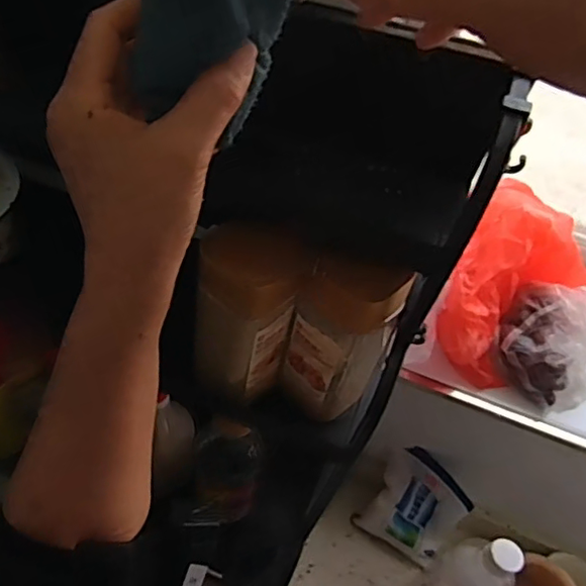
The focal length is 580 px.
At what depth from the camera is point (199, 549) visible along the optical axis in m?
0.71

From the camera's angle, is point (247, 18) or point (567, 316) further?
point (567, 316)

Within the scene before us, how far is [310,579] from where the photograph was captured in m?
0.74

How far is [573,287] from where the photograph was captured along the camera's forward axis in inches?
27.26

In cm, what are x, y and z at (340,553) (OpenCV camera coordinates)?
(6.0, 34.6, 76.5)

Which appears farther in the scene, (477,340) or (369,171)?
(477,340)

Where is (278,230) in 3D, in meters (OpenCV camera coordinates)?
(-0.013, -0.043, 0.422)

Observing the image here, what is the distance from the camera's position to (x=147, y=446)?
30.3cm

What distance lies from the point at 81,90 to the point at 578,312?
1.896 feet

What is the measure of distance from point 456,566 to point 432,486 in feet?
0.46

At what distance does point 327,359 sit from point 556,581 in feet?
1.53

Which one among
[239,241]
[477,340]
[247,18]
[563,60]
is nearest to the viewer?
[563,60]

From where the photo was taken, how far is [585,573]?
750 mm

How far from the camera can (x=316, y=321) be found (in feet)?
1.41

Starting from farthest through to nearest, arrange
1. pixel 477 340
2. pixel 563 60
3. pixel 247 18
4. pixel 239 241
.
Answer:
1. pixel 477 340
2. pixel 239 241
3. pixel 247 18
4. pixel 563 60

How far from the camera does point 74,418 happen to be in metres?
0.27

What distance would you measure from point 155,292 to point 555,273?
0.54 metres

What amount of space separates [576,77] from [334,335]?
0.25 m

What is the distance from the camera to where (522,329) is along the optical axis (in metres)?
0.67

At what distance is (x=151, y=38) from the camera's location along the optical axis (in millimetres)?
243

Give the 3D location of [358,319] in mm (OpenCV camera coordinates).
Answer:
(42, 20, 416)

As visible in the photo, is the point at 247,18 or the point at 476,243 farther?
the point at 476,243

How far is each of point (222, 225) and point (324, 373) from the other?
0.453 feet
